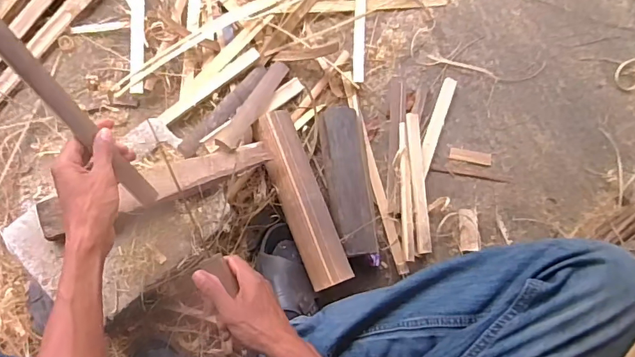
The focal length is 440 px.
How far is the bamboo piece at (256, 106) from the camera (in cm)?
70.8
